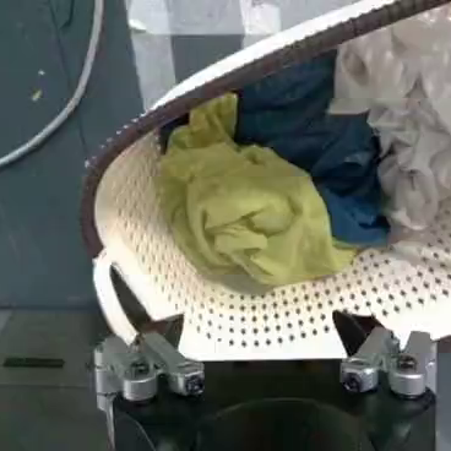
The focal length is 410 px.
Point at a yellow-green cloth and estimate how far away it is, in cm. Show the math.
Location: (242, 206)
Edges: (177, 244), (301, 169)
Size in the image = √((301 - 177)² + (244 - 169)²) = 145 px
Real size ≈ 16.4 cm
Depth = focal length × real size / size in the image = 410 × 16.4 / 145 = 46.4 cm
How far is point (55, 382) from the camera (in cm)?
52.3
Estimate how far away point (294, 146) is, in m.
0.46
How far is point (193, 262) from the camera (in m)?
0.47
